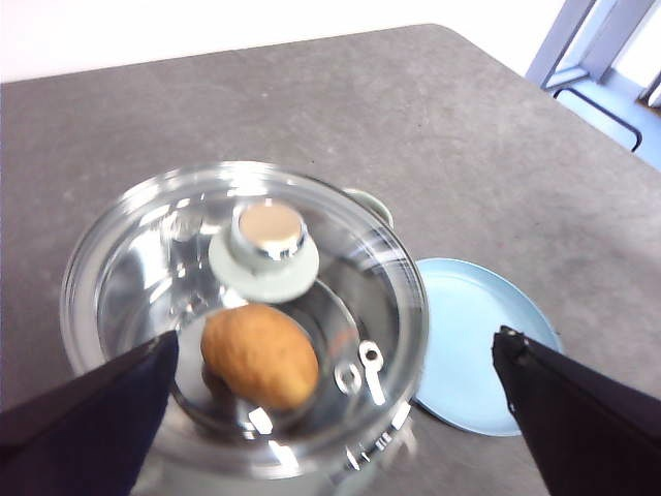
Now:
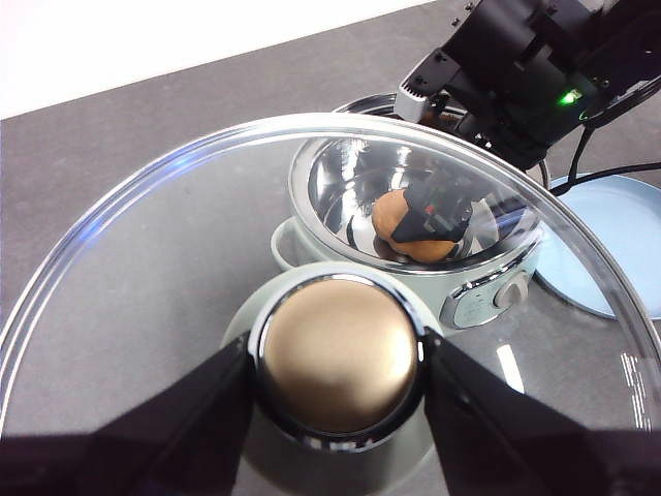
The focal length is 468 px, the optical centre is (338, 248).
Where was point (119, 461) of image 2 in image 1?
on the gripper
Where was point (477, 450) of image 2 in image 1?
on the gripper
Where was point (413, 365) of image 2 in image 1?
moved
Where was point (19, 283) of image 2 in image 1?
out of view
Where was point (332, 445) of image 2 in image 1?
moved
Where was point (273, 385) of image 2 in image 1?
moved
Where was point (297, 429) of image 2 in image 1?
moved
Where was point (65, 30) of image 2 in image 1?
out of view
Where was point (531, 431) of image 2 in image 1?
on the gripper
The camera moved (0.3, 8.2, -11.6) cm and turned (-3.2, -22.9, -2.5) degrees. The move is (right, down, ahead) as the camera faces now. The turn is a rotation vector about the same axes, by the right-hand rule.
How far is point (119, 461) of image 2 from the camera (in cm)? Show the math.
Match in image 1: it moves with the camera, so can't triangulate
Depth by eye ≈ 6.2 cm
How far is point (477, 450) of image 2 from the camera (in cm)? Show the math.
Match in image 1: it moves with the camera, so can't triangulate
Depth by eye ≈ 8.8 cm
